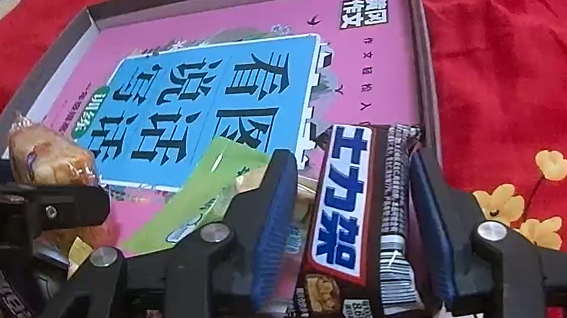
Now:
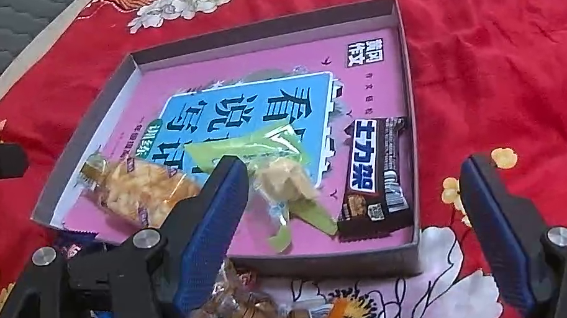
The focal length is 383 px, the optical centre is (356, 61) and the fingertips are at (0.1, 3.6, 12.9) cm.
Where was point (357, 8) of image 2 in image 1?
out of view
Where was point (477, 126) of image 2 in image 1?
[516, 114]
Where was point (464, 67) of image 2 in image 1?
[496, 36]
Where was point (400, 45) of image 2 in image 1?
[411, 4]
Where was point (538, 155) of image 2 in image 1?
out of view
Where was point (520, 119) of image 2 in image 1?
out of view
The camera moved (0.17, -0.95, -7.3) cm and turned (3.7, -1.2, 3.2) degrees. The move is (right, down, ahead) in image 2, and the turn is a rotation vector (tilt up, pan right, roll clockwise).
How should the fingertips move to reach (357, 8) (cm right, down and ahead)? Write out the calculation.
Match in image 1: out of view, so can't triangulate
Estimated depth ~ 33.7 cm
Right of the camera = (x - centre x) * depth / focal length = (357 - 356) * 33.7 / 383 = 0.1 cm
Down from the camera = (y - centre y) * depth / focal length = (8 - 61) * 33.7 / 383 = -4.7 cm
From the fingertips = (right, down, depth) - fingertips = (0.1, -4.7, 33.7) - (0.1, 3.6, 12.9) = (0.0, -8.3, 20.8) cm
Would closing now pinch that exact spot? no
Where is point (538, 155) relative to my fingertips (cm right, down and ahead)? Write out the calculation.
Match in image 1: out of view, so can't triangulate
Estimated depth ~ 21.5 cm
Right of the camera ~ 11.4 cm
Down from the camera ~ 5.9 cm
From the fingertips = (right, down, depth) - fingertips = (11.4, 5.9, 21.5) - (0.1, 3.6, 12.9) = (11.3, 2.3, 8.6) cm
Would closing now pinch that exact spot? no
